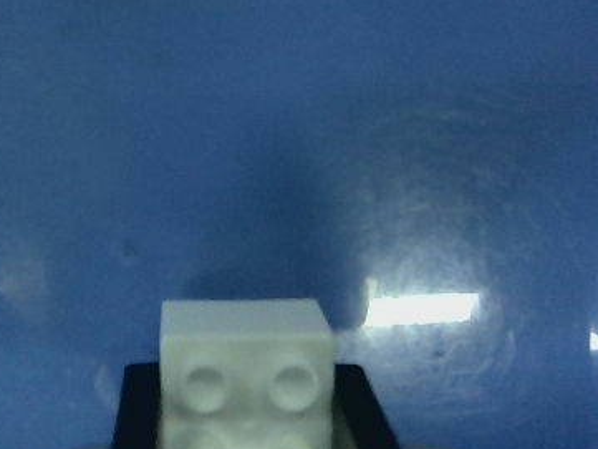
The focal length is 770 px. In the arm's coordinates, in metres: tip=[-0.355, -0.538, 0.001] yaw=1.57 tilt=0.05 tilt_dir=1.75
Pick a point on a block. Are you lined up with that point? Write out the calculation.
Block: at (247, 365)
Where the gripper would land: (251, 404)
Gap right in the picture ≈ -0.002 m
Gap up in the picture ≈ 0.014 m
Picture right, in the arm's axes = (cos(yaw), sin(yaw)) = (cos(1.57), sin(1.57)) = (0.001, 1.000)
Picture up, in the arm's axes = (-sin(yaw), cos(yaw)) = (-1.000, 0.001)
Move = gap right · picture right + gap up · picture up = -0.002 · (0.001, 1.000) + 0.014 · (-1.000, 0.001) = (-0.014, -0.002) m
Target = tip + move = (-0.355, -0.538) + (-0.014, -0.002) = (-0.369, -0.540) m
Length of the move = √((-0.014)² + (-0.002)²) = 0.014 m
Lined up (within 0.02 m)? 0.014 < 0.02, so yes
